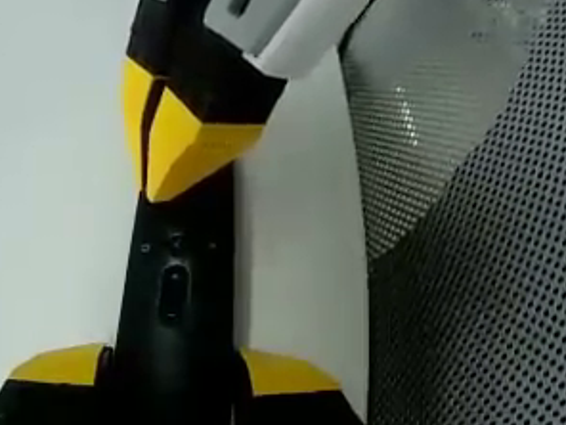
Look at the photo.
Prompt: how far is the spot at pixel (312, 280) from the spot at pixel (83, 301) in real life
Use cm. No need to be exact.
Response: 9 cm

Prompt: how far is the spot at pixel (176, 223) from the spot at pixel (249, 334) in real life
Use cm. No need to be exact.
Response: 5 cm

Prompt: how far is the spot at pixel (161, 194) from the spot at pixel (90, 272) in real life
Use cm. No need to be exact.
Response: 5 cm

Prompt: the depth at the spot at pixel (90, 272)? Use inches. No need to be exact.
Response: 6 in

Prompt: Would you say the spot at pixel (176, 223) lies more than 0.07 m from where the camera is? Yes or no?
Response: Yes

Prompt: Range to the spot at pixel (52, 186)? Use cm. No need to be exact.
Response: 17 cm

